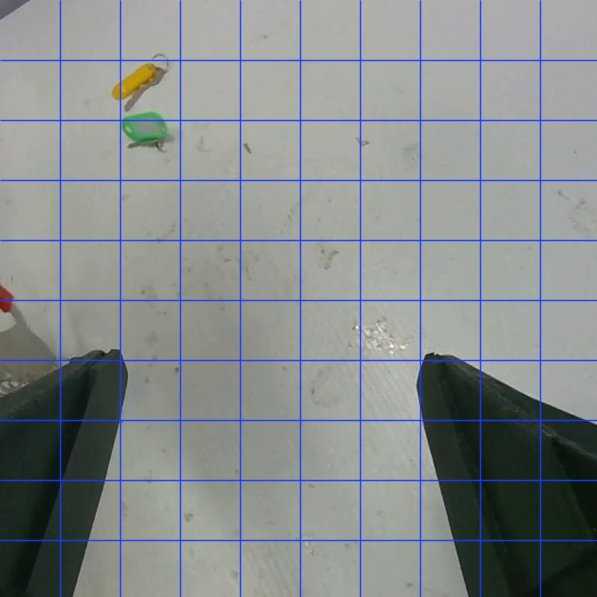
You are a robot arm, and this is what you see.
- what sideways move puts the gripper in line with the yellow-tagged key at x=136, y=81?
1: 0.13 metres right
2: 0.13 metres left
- 2
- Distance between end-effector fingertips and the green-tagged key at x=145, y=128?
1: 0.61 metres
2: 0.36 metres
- 2
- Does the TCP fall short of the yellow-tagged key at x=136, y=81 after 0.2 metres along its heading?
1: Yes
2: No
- 1
